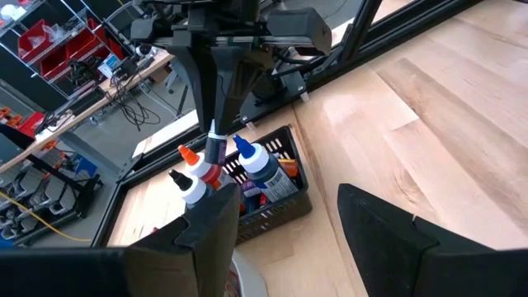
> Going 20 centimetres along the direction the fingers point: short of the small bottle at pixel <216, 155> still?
nope
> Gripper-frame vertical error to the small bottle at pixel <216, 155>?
down 3.2 centimetres
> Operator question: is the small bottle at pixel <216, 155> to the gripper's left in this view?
yep
